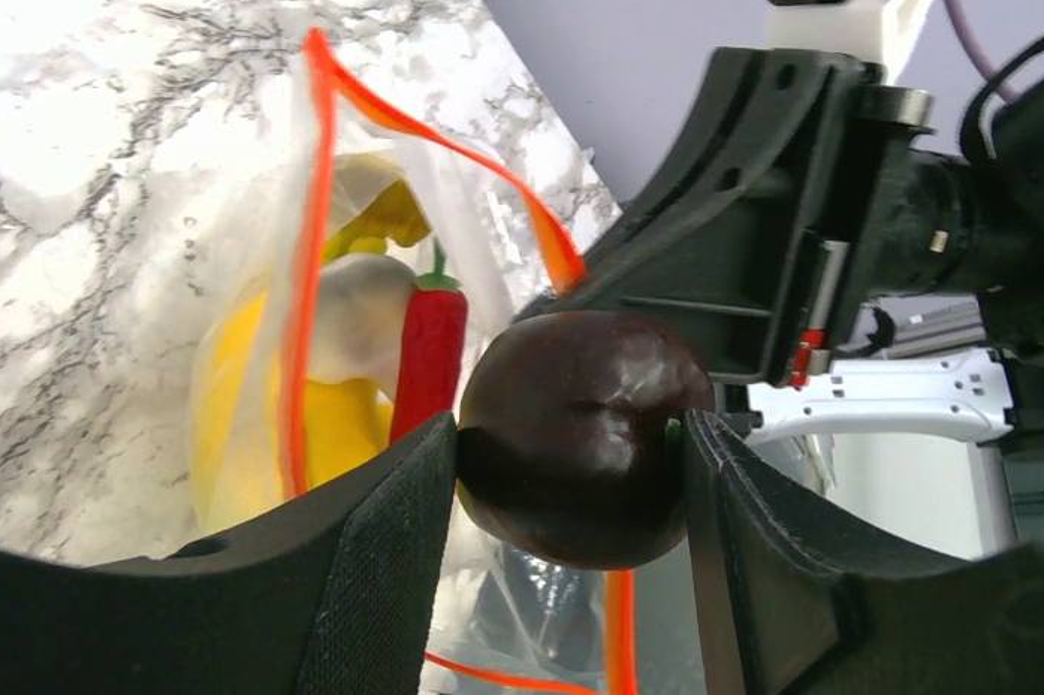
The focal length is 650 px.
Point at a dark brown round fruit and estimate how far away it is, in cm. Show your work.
Pixel: (584, 381)
Edges: (551, 560), (609, 313)
Span in pixels = √((609 - 551)² + (560 - 313)²) = 254 px
Physical span ≈ 5.5 cm
Depth = focal length · physical span / span in pixels = 650 · 5.5 / 254 = 14.1 cm
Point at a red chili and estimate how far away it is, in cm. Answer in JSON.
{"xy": [434, 329], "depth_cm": 24.3}
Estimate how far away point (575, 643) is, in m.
0.48
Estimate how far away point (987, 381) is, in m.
0.47
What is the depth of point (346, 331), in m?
0.25
